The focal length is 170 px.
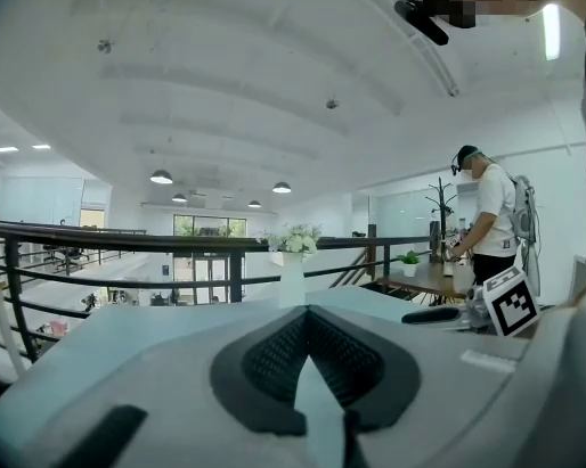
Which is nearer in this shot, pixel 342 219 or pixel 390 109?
pixel 390 109

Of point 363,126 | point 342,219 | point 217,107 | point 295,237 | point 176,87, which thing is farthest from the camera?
point 342,219

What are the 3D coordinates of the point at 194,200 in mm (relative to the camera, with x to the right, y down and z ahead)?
(-3849, -1233, 6111)

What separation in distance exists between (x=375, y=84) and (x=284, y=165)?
386.3 cm

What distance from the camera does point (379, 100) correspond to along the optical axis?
2353 mm

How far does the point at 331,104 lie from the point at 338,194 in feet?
8.834

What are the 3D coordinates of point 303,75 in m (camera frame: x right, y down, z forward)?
(0.143, -2.689, 2.212)

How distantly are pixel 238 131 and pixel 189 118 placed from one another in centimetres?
123.1

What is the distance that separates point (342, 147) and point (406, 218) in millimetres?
2695

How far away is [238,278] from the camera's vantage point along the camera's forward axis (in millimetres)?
886

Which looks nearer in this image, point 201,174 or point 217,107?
point 217,107

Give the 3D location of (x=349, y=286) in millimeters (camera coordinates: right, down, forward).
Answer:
(328, 313, 957)

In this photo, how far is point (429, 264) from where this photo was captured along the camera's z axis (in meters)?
1.568

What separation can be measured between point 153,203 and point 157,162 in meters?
1.823

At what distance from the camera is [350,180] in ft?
13.138

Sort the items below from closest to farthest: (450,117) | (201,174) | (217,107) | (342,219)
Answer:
(450,117) < (217,107) < (342,219) < (201,174)

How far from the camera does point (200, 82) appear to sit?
2.210 meters

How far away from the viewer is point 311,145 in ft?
14.638

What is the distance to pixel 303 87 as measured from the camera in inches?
97.56

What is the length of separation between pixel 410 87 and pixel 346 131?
195.9 cm

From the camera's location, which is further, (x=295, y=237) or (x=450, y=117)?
(x=450, y=117)

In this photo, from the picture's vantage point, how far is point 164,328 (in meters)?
0.436

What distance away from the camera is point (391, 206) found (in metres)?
4.636
